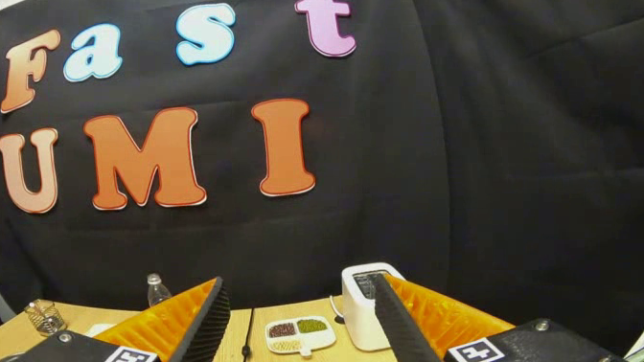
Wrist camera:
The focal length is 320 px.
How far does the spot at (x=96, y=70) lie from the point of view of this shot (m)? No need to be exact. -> about 0.70 meters
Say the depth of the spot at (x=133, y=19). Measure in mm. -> about 727 millimeters
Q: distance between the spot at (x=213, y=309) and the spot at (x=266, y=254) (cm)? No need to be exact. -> about 78 centimeters
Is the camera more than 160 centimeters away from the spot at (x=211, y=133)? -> no
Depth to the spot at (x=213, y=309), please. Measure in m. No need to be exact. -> about 0.12 meters
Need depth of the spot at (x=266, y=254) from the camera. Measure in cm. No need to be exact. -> about 88 centimeters
